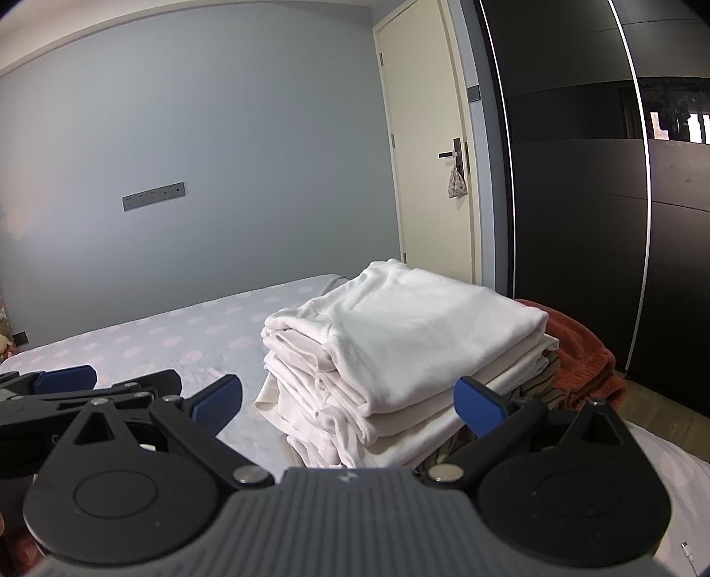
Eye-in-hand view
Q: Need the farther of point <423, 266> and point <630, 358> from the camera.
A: point <423, 266>
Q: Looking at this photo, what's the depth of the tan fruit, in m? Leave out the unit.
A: tan fruit not found
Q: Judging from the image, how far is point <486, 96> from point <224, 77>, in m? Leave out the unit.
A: 1.58
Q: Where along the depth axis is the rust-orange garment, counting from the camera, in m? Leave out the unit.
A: 0.42
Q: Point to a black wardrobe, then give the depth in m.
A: <599, 200>, 1.03 meters
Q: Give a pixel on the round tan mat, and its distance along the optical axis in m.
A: not in this picture
